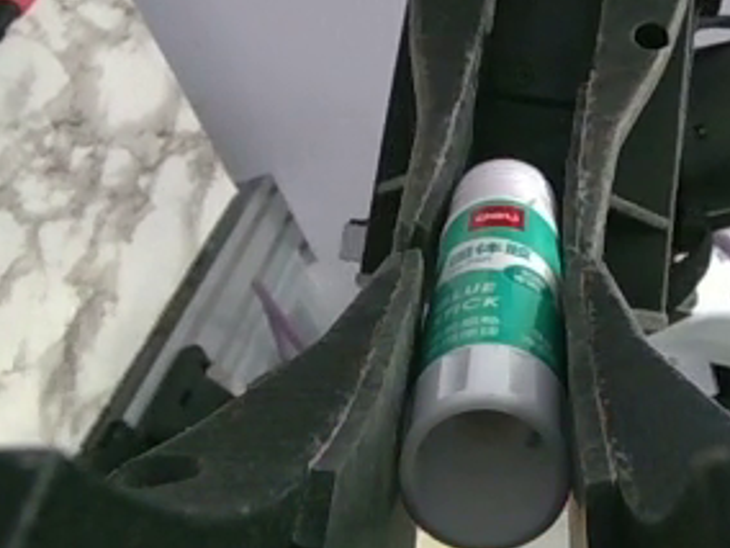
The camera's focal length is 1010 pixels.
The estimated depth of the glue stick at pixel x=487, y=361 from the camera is 10.6cm.
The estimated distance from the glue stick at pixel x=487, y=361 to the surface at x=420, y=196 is 7.7cm.
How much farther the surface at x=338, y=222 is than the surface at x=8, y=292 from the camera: 31.9cm.
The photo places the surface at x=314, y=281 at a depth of 91.5cm.
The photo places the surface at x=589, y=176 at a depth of 17.7cm.
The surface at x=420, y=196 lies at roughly 17.9cm from the camera.
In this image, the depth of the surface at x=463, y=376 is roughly 11.0cm.
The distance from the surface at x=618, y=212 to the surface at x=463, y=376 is 12.5cm.
